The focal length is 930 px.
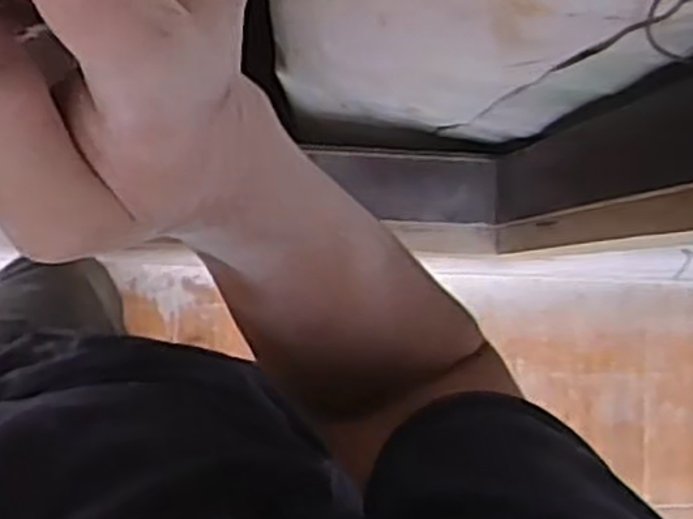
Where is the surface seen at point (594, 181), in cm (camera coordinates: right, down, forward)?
(20.1, -6.3, 76.5)

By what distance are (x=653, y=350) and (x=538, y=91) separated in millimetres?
850

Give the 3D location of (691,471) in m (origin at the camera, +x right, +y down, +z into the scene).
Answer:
(0.567, 0.350, 1.548)

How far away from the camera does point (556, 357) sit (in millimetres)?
1468

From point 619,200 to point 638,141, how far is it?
0.053m

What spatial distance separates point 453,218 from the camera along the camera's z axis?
3.078 feet

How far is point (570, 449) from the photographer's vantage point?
0.367 metres

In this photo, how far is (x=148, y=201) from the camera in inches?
8.12

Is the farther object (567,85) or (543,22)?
(567,85)

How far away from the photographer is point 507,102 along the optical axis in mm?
787

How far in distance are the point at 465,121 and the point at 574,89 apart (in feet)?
0.513

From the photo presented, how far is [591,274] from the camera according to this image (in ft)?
4.742

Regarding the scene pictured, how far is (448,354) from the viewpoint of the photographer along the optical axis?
1.359ft

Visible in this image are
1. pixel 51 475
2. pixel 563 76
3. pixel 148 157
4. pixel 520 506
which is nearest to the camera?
pixel 148 157

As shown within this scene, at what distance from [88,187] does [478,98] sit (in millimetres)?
631

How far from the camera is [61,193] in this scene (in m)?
0.195

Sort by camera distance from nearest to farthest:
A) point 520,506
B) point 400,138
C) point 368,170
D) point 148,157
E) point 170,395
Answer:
point 148,157, point 520,506, point 170,395, point 368,170, point 400,138

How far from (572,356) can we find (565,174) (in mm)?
714

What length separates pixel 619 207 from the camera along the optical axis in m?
0.729

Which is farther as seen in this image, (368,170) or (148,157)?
(368,170)

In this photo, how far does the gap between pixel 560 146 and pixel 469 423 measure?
0.532 meters

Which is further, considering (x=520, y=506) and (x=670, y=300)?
(x=670, y=300)

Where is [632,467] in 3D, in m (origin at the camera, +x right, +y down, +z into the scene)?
(0.463, 0.338, 1.522)
